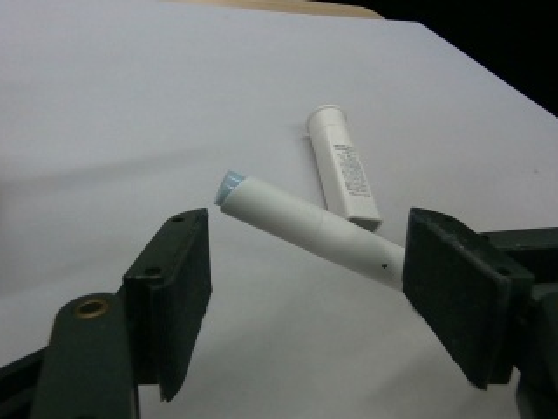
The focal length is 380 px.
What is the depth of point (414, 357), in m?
0.164
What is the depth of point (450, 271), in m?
0.079
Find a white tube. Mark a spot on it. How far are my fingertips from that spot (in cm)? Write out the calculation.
Where the fingertips would meet: at (309, 234), depth ≈ 11.4 cm
White tube: at (253, 201), depth ≈ 10.2 cm
Forward = object depth - fingertip depth = 10.2 - 11.4 = -1.2 cm
Right of the fingertips ≈ -1.6 cm
Down from the fingertips ≈ -1.0 cm
Distance = √(forward² + right² + down²) = √((-1.2)² + (-1.6)² + (-1.0)²) = 2.2 cm
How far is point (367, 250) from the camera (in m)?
0.103
